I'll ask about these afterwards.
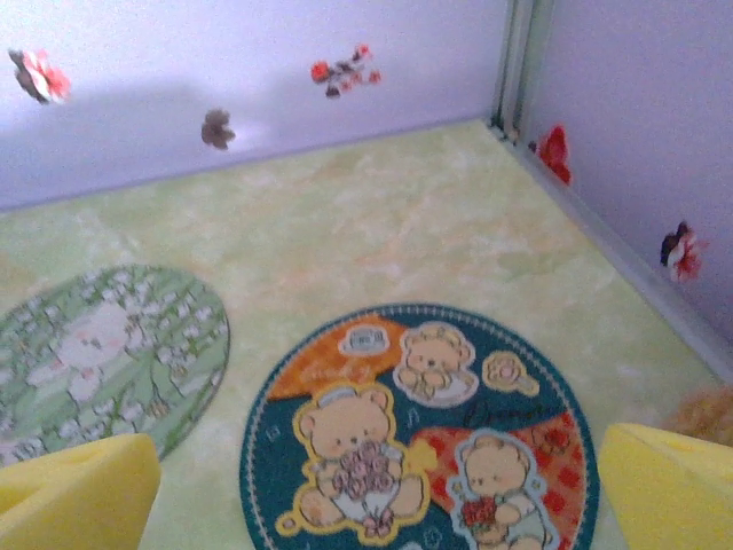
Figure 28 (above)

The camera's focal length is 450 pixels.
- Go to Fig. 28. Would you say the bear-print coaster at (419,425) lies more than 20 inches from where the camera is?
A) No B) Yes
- A
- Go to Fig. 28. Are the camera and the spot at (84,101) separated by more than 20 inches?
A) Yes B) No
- B
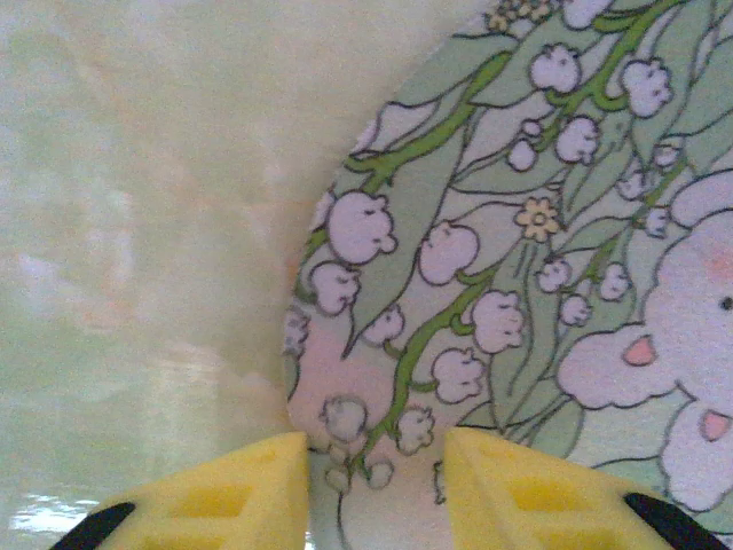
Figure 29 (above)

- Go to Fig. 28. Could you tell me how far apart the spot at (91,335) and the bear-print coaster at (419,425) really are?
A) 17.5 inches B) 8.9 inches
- B
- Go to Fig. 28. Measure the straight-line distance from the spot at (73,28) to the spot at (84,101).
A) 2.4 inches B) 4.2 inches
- A
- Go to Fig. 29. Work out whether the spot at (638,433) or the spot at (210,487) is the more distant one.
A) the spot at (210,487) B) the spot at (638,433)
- B
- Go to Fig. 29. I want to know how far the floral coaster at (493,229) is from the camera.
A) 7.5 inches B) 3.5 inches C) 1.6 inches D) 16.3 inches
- B
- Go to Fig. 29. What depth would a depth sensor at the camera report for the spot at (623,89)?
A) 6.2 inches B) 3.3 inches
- B
